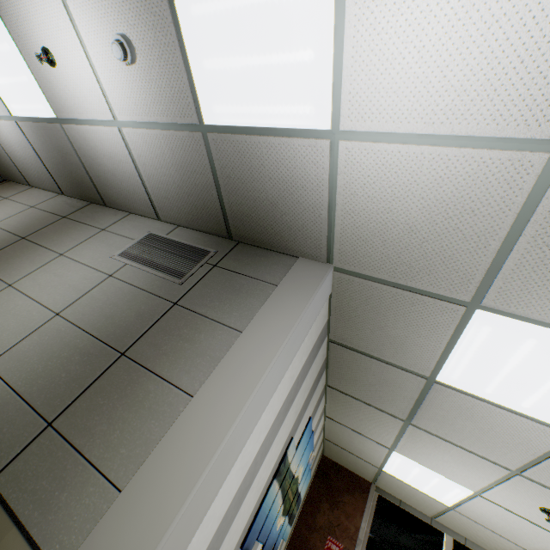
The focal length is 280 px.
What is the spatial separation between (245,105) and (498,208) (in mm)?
1548

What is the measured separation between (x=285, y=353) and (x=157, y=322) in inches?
37.7

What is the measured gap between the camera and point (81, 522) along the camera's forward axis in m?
1.19

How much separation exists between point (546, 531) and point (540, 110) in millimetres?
4573

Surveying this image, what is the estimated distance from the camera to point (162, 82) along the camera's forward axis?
1.93 metres

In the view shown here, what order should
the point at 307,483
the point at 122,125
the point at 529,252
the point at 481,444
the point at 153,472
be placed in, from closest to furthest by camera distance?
the point at 153,472 < the point at 529,252 < the point at 122,125 < the point at 481,444 < the point at 307,483

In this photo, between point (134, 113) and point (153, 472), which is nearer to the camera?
point (153, 472)

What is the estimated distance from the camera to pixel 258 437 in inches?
72.5

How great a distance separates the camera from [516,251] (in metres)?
1.48

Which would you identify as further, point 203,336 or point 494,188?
point 203,336

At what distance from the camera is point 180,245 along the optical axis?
2693 millimetres

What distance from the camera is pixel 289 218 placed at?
6.99 feet

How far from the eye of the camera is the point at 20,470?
1364 mm

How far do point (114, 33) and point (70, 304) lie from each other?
6.57ft

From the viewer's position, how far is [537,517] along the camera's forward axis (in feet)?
9.96

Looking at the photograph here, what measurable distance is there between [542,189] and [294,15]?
4.70 ft

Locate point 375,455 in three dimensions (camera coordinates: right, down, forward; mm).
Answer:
(1543, 2752, 4203)

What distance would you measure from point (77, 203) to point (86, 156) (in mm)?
986

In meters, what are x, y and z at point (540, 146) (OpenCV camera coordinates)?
(1.15, -0.56, 1.19)

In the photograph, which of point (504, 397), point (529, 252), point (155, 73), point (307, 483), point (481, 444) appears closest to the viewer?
point (529, 252)

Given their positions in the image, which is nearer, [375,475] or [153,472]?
[153,472]

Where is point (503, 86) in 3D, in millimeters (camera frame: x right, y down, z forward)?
(933, -772, 1125)

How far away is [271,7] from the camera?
135 cm
